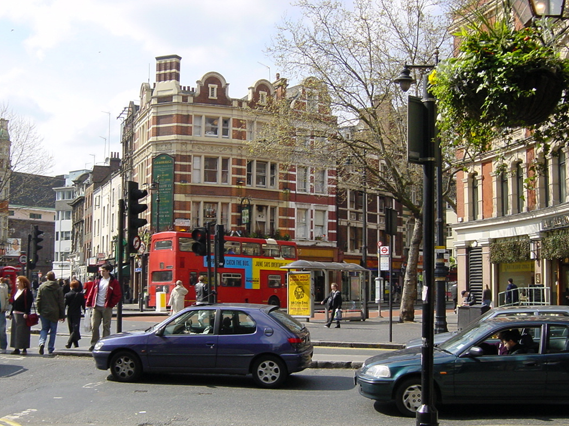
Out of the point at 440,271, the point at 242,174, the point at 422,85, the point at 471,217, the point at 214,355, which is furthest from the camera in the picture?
the point at 242,174

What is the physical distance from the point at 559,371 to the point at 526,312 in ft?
13.4

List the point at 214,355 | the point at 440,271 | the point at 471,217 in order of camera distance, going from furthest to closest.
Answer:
1. the point at 471,217
2. the point at 440,271
3. the point at 214,355

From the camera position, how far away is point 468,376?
8661 millimetres

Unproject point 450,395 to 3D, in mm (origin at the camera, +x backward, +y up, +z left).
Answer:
(-8722, -2464, -2233)

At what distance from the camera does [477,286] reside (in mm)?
32611

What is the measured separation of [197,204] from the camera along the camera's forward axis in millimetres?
45856

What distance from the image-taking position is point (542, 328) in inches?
349

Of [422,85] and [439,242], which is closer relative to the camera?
[422,85]

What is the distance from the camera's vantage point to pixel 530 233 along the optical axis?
1118 inches

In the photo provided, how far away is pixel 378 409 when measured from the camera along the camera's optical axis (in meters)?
9.38

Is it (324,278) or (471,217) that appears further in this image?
(324,278)

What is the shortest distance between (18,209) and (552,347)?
5054 cm

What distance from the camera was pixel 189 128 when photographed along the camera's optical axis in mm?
46114

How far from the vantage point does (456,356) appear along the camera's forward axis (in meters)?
8.77

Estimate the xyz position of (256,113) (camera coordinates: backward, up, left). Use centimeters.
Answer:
(-3715, 567, 159)

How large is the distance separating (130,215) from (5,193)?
37.7 m

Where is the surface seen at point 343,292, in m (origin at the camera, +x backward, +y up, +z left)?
(-52.57, -6.43, -4.73)

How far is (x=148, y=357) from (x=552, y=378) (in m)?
6.49

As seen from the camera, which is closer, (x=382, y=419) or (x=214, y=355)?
(x=382, y=419)

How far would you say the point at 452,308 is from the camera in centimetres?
4792

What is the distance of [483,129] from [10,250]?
238ft

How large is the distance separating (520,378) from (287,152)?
19104 mm
